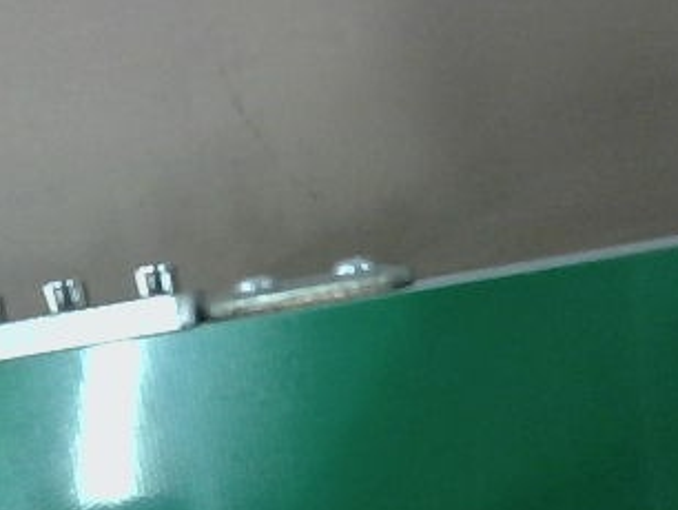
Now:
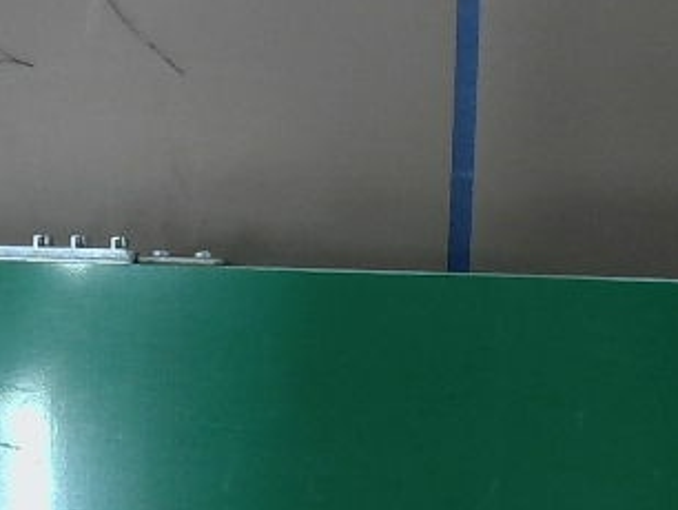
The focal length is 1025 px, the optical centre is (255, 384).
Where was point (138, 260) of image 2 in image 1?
[206, 314]
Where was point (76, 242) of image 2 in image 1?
[58, 300]
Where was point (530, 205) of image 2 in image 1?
out of view
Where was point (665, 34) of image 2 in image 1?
out of view
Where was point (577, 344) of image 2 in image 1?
out of view
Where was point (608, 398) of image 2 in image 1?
out of view
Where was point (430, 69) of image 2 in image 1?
out of view
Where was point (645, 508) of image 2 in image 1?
out of view
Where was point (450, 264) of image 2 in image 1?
out of view
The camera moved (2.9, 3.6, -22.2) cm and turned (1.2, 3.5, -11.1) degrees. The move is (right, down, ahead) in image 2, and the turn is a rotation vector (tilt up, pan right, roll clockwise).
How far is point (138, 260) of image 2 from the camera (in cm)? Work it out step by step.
Match in image 1: (206, 314)
Lens distortion: small
Corrected for the turn = (206, 314) rotated by (-1.2, -3.5, 11.1) degrees = (156, 321)
Parallax in y = 321 − 260 = 61 px
Pixels from centre = 321 − 384 = -63 px
Depth = (focal length × move down − pixels from centre × move ahead) / parallax = (1025 × 3.6 − (-63) × (-22.2)) / 61 = (3690 − 1398.6) / 61 = 2291.4 / 61 = 37.6 cm
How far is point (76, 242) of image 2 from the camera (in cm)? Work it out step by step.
Match in image 1: (58, 300)
Lens distortion: small
Corrected for the turn = (58, 300) rotated by (-1.2, -3.5, 11.1) degrees = (11, 278)
Parallax in x = 11 − 76 = -65 px
Pixels from centre = 11 − 255 = -244 px
Depth = (focal length × move right − pixels from centre × move ahead) / parallax = (1025 × 2.9 − (-244) × (-22.2)) / (-65) = (2972.5 − 5416.8) / (-65) = -2444.3 / (-65) = 37.6 cm
